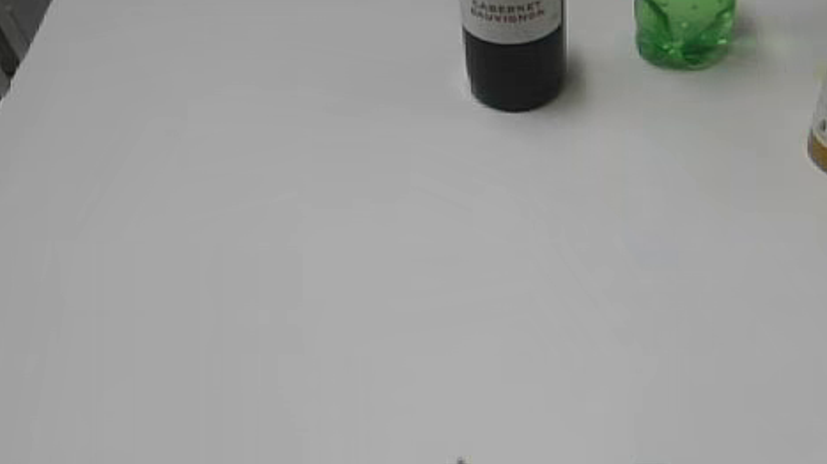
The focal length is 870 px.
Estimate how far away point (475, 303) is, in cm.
44.5
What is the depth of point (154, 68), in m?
0.598
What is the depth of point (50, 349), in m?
0.444
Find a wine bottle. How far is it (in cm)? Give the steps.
Location: (509, 0)
Edges: (461, 7), (564, 7)
Size in the image = 564 - 461 = 103 px
Real size ≈ 6.0 cm
Distance = focal length * real size / size in the image = 870 * 6.0 / 103 = 50.7 cm
